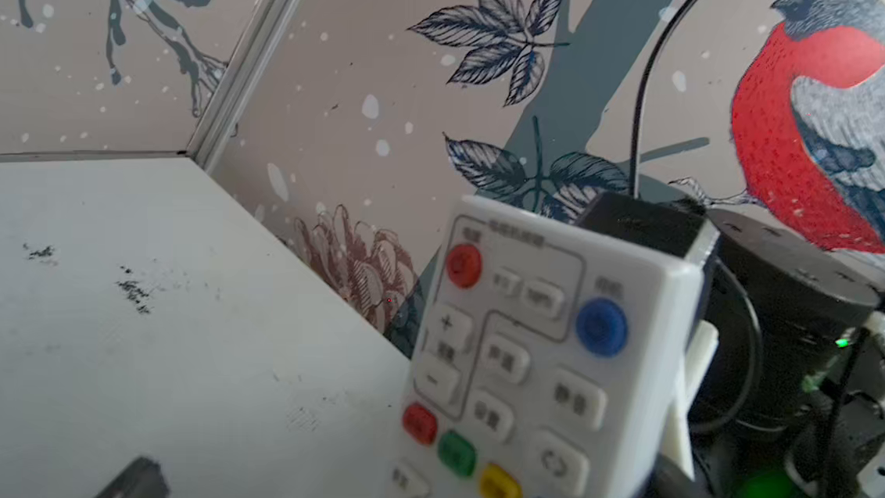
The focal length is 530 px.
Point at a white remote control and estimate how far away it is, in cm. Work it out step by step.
Pixel: (541, 385)
Endpoints: (400, 423), (641, 492)
Apparent span = √((641 - 400)² + (492 - 423)²) = 251 px
Real span ≈ 4.4 cm
Distance from the camera = focal length × real span / apparent span = 530 × 4.4 / 251 = 9.3 cm
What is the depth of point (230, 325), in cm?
58.2
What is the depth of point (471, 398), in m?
0.10
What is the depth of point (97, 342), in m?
0.46
